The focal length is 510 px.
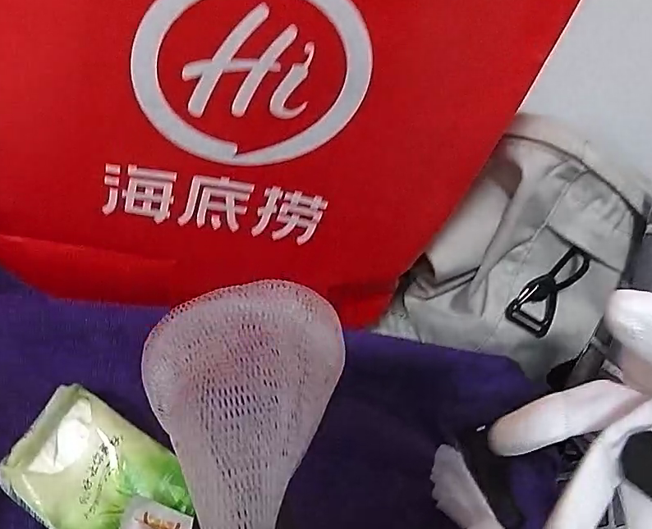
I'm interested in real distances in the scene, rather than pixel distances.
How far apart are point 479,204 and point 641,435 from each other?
17.9 centimetres

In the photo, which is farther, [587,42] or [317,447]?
[587,42]

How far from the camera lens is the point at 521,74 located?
0.633ft

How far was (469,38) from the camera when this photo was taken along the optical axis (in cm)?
17.8

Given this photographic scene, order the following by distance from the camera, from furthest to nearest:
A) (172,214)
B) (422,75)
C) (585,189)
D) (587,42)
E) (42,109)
(587,42)
(585,189)
(172,214)
(422,75)
(42,109)

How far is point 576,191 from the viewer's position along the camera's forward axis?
0.272m

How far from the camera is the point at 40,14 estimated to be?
13.9 centimetres

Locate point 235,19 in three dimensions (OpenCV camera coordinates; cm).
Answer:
(-2.7, -8.6, 15.8)

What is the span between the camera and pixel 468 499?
21.9 centimetres

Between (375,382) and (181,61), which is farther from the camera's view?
(375,382)

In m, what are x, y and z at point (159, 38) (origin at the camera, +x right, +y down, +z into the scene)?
(-0.053, -0.081, 0.157)

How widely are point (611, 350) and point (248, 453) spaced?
0.262 m

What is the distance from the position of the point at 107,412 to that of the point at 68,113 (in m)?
0.124

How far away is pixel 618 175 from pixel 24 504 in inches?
13.76

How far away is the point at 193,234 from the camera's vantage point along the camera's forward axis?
8.81 inches

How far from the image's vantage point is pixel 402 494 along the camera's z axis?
9.72 inches

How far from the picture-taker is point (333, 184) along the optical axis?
0.218m
